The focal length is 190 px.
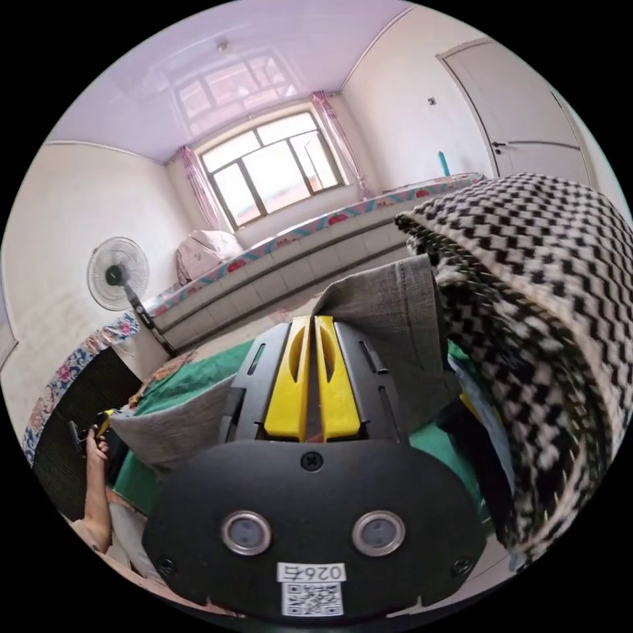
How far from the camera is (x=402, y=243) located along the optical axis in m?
1.864

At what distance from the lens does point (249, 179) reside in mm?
3393

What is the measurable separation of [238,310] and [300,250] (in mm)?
904

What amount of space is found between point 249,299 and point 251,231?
282.7 cm

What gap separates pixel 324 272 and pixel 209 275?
118.1 centimetres

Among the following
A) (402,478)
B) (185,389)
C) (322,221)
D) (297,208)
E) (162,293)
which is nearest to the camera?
(402,478)

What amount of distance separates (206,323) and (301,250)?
1.327 metres

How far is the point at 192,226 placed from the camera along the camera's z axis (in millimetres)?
3403

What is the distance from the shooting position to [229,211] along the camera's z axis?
12.115ft

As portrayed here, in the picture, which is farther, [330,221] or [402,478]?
[330,221]

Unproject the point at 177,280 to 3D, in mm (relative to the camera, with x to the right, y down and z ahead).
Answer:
(-2506, -734, 2694)

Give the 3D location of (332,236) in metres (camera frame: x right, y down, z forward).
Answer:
(0.128, -0.846, 1.730)

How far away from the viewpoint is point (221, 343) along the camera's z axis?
1256mm

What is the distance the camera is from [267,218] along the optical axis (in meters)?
3.796

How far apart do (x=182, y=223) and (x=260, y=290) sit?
10.690ft

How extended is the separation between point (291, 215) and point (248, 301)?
9.424 feet

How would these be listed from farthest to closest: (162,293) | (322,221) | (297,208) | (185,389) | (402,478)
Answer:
(297,208), (162,293), (322,221), (185,389), (402,478)

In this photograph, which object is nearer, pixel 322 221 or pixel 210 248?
pixel 322 221

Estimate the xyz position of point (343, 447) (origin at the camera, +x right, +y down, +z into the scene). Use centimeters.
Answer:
(0.7, 3.8, 4.9)

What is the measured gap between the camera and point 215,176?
321.2 cm

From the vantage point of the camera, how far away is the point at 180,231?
118.64 inches

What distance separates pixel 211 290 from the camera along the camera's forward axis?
1749mm
